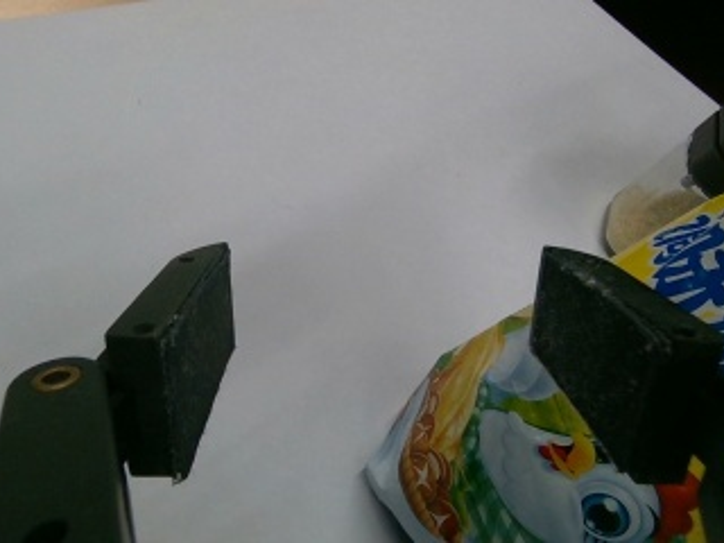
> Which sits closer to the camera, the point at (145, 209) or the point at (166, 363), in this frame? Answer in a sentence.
It's the point at (166, 363).
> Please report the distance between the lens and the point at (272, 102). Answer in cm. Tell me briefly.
Maybe 27.6 centimetres.
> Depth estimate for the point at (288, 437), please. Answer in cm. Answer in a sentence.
It's roughly 18.0 centimetres from the lens.
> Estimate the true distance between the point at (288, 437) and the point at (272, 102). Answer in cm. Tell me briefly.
Straight line: 18.6 centimetres.
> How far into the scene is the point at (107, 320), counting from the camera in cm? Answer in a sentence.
The camera is 17.6 centimetres from the point at (107, 320).
